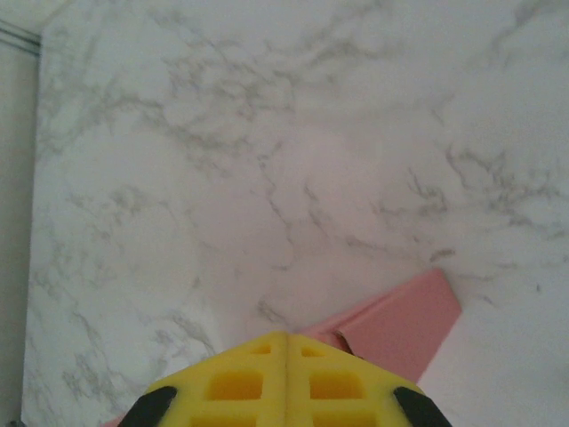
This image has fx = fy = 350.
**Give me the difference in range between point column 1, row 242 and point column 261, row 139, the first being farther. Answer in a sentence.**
Point column 1, row 242 sits 13.4 inches further back.

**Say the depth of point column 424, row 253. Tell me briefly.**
Depth: 8.3 inches.

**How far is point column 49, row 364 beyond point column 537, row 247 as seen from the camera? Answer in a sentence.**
That's about 14.4 inches.

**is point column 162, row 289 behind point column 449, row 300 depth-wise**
yes

